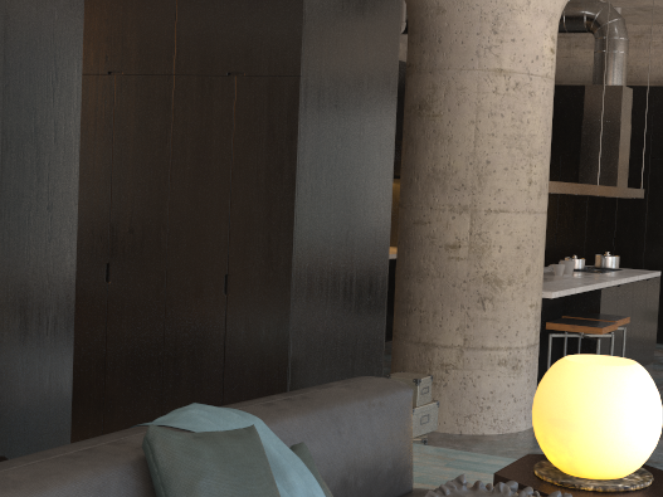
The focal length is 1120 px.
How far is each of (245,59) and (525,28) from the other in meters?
2.80

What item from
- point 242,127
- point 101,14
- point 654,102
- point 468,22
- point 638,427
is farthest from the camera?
point 654,102

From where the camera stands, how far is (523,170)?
25.0 feet

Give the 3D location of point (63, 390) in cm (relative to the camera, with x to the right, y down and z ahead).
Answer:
(-92, 49, 399)

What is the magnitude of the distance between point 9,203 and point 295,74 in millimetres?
1906

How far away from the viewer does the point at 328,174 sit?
18.2 feet

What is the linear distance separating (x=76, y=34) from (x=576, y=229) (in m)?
10.1

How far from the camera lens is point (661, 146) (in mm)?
12723

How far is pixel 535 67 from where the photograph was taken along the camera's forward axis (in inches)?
299

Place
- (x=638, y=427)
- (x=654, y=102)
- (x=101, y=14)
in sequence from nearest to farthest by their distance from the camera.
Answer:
(x=638, y=427), (x=101, y=14), (x=654, y=102)

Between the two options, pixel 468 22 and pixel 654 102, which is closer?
pixel 468 22

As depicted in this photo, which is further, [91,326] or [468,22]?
[468,22]

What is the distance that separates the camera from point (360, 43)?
574 cm

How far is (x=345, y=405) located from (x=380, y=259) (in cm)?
325

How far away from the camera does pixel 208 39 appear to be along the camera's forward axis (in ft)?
18.1

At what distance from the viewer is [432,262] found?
7.68 metres

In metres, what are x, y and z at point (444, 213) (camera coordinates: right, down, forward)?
(0.78, -0.24, 7.62)

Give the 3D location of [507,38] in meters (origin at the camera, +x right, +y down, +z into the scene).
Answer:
(1.19, -1.43, 7.50)

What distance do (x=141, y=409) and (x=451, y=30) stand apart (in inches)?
134

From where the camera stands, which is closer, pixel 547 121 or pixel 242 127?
pixel 242 127

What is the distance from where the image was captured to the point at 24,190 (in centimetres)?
377

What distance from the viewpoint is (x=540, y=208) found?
7783 mm

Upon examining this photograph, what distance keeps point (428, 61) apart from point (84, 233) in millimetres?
2878
